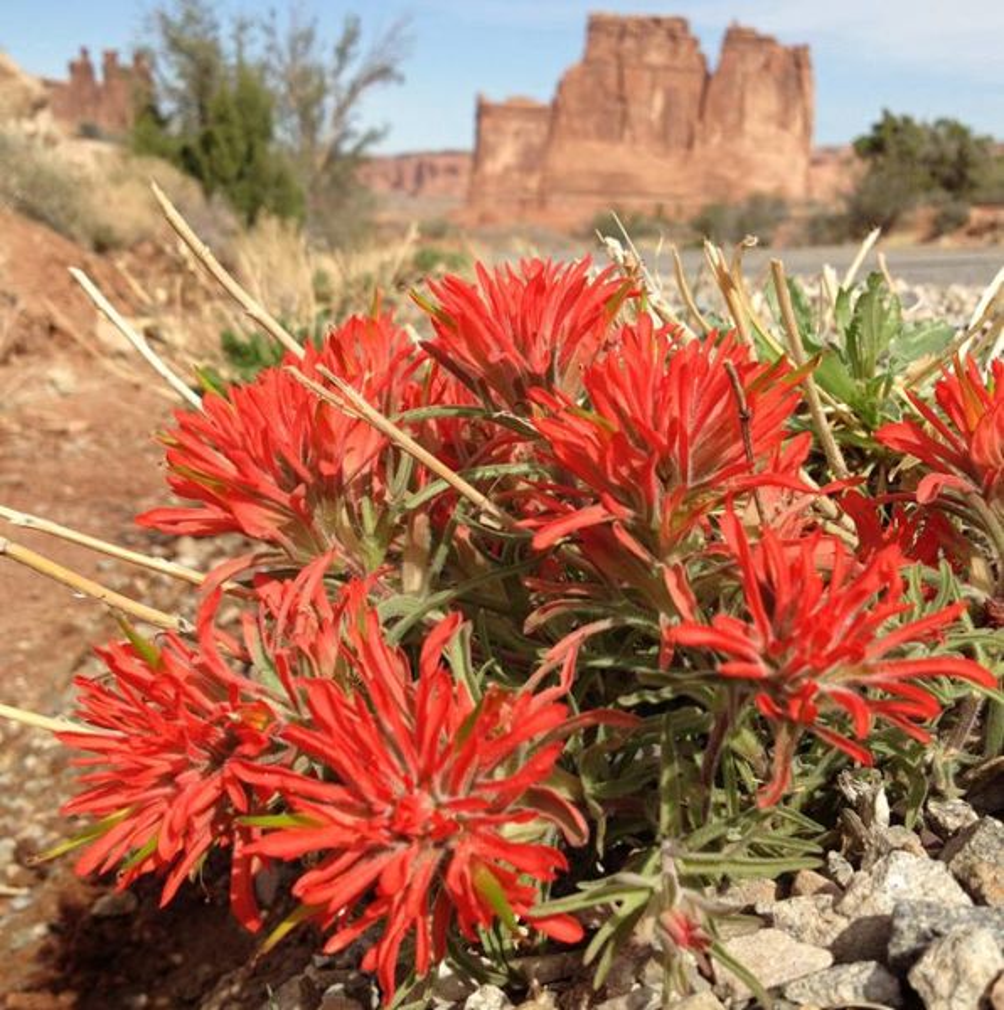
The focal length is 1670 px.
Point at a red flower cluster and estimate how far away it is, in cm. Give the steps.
Position in the image: (622, 596)
Edge pixels: (69, 805), (999, 428)
Size in pixels = sqrt((999 - 69)^2 + (805 - 428)^2) = 1004 px
True size: about 18.1 cm
Distance = focal length * true size / size in pixels = 1670 * 18.1 / 1004 = 30.1 cm
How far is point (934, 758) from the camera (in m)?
0.348
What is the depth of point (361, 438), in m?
0.324
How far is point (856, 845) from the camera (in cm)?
34.6
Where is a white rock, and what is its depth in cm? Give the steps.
Position in the image: (769, 962)
Edge pixels: (715, 970), (827, 951)
Size in pixels = sqrt((827 - 715)^2 + (970 - 951)^2) = 114 px
True size: about 2.2 cm
Distance = focal length * true size / size in pixels = 1670 * 2.2 / 114 = 32.2 cm
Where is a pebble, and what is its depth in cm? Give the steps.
Position in the image: (885, 898)
Edge pixels: (834, 943), (944, 864)
Size in pixels = sqrt((944 - 834)^2 + (943 - 864)^2) = 135 px
True size: about 2.6 cm
Distance = focal length * true size / size in pixels = 1670 * 2.6 / 135 = 32.2 cm
